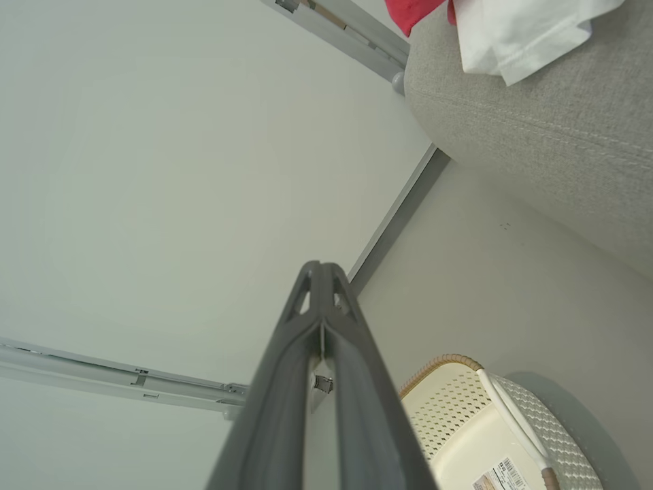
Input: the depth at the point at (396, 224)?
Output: 91.6 cm.
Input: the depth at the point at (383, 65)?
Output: 66.6 cm.
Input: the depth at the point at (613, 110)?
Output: 17.7 cm.
